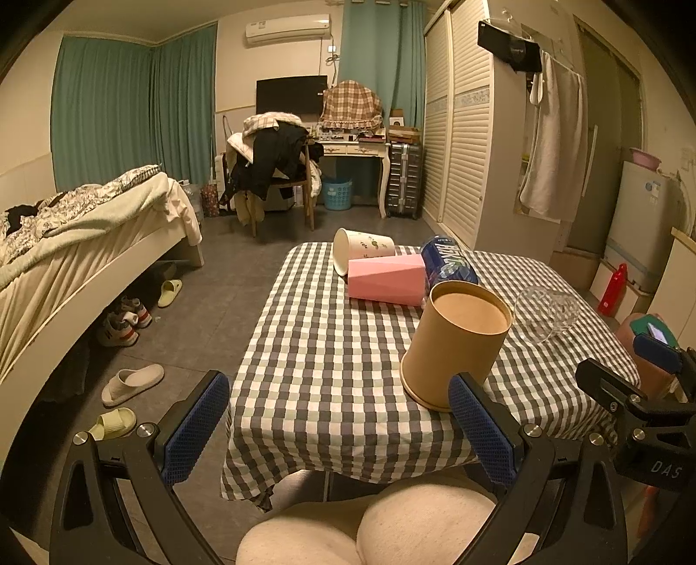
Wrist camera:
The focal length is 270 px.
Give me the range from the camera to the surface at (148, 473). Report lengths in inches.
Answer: approx. 1.8 in
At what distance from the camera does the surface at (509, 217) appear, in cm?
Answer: approx. 120.9 cm
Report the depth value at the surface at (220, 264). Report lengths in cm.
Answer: approx. 159.1 cm
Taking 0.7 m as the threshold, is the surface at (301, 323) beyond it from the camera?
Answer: no
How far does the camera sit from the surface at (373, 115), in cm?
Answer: approx. 213.6 cm
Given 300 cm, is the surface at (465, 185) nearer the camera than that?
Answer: yes
